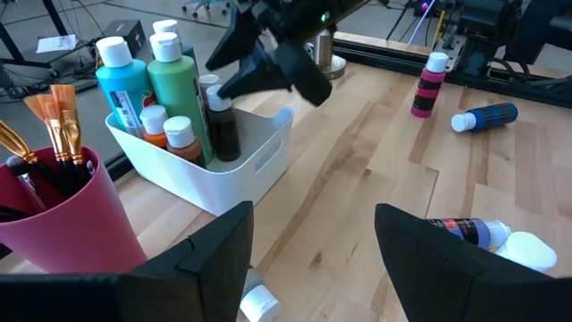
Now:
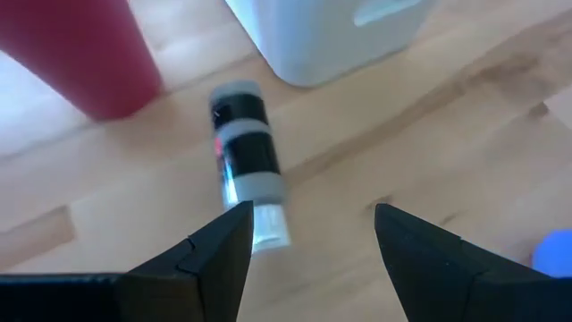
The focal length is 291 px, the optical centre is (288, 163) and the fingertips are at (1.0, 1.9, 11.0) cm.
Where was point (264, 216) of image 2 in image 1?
[258, 292]
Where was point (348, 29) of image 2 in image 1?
[251, 179]
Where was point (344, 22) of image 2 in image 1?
[249, 177]
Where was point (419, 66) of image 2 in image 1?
[298, 177]
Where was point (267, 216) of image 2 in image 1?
[259, 292]
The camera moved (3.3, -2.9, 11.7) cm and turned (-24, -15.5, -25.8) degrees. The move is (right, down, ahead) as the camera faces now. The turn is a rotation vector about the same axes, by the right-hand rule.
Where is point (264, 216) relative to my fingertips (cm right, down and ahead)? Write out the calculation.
Match in image 1: (258, 292)
Lens distortion: small
Without the rotation = (258, 292) rotated by (24, 15.5, 25.8) degrees = (312, 159)
Shift in y = 159 - 216 = -57 px
Pixels from centre = 159 - 163 = -4 px
Depth = (focal length × move down - pixels from centre × move ahead) / shift = (291 × (-2.9) - (-4) × 11.7) / (-57) = (-843.9 - (-46.8)) / (-57) = -797.1 / (-57) = 14.0 cm
Right of the camera = (x - centre x) × depth / focal length = (264 - 288) × 14.0 / 291 = -1.2 cm
Down from the camera = (y - centre y) × depth / focal length = (216 - 163) × 14.0 / 291 = 2.5 cm
From the fingertips = (right, down, depth) - fingertips = (-1.2, 2.5, 14.0) - (1.0, 1.9, 11.0) = (-2.2, 0.6, 3.0) cm
Between the fingers? no
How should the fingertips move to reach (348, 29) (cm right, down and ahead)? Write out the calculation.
Match in image 1: (251, 179)
Lens distortion: small, but the shift is too small to rely on once the turn is undone
Depth ≈ 16.1 cm
Right of the camera = (x - centre x) × depth / focal length = (348 - 288) × 16.1 / 291 = 3.3 cm
Down from the camera = (y - centre y) × depth / focal length = (29 - 163) × 16.1 / 291 = -7.4 cm
From the fingertips = (right, down, depth) - fingertips = (3.3, -7.4, 16.1) - (1.0, 1.9, 11.0) = (2.3, -9.3, 5.1) cm
Between the fingers? no
